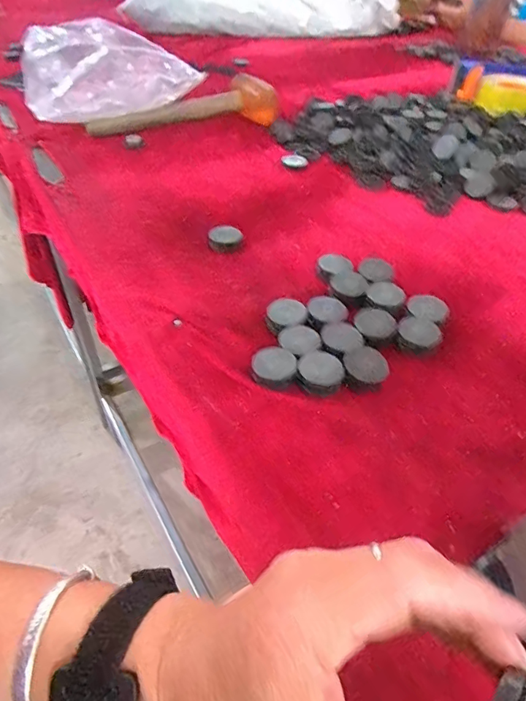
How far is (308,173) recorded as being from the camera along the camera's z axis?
2.086 feet

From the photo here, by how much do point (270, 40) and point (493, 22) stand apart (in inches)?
19.32

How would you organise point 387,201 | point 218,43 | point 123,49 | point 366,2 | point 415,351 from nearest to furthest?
point 415,351
point 387,201
point 123,49
point 218,43
point 366,2

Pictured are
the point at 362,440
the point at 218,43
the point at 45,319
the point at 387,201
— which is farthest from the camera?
the point at 45,319

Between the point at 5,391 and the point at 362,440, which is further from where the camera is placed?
the point at 5,391

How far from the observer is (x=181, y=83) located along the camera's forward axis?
29.28 inches

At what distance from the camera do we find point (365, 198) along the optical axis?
1.939ft

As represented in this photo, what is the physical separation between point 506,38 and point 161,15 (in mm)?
852

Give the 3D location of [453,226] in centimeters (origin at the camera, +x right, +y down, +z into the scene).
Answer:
(21.7, -14.1, 54.0)

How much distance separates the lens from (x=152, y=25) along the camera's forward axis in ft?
3.992

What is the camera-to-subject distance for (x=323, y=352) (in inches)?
14.45

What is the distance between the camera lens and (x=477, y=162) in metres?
0.629

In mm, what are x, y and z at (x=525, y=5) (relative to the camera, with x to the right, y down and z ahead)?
(766, -1007, 1385)

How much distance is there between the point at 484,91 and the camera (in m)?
0.880

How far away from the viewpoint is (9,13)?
159.6 centimetres

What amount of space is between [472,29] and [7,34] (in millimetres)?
1513

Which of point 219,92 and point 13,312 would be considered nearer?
point 219,92

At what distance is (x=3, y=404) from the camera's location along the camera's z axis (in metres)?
1.308

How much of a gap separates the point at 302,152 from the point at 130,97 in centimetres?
31.9

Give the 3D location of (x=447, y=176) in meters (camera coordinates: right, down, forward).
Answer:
(0.240, -0.226, 0.617)

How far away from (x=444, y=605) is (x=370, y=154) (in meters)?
0.632

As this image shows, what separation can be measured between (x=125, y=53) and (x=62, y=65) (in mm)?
105
